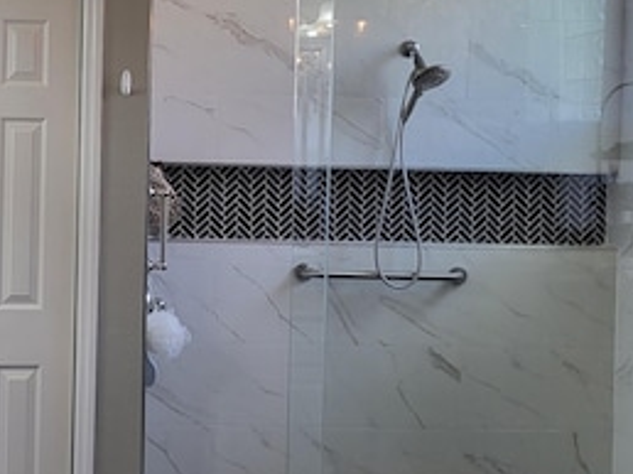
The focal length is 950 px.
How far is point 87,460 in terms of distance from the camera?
297 cm

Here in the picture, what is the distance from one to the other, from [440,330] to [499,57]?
935mm

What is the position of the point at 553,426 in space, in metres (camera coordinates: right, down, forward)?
(0.77, 0.63, 3.42)

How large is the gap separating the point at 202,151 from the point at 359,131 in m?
0.59

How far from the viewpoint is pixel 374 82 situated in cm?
324

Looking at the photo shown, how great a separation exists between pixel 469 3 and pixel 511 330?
1.11m

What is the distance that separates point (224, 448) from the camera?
357 centimetres

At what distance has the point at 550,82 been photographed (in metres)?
3.34

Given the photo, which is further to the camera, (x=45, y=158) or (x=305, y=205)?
(x=305, y=205)

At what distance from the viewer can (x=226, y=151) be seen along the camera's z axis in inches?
137

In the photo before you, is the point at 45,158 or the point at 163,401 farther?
the point at 163,401

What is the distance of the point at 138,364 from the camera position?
3.00 meters

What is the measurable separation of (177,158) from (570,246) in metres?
1.39

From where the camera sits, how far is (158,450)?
3.53 m

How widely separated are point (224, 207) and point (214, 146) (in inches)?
9.1

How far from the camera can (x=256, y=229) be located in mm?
3537

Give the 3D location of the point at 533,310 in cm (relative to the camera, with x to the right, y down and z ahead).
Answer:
(72, 24, 344)

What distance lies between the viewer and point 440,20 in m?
3.22

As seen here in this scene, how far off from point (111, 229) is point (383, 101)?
1023 mm

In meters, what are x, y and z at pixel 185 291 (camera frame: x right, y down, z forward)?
(-0.49, 0.20, 3.50)

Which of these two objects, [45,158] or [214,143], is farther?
[214,143]
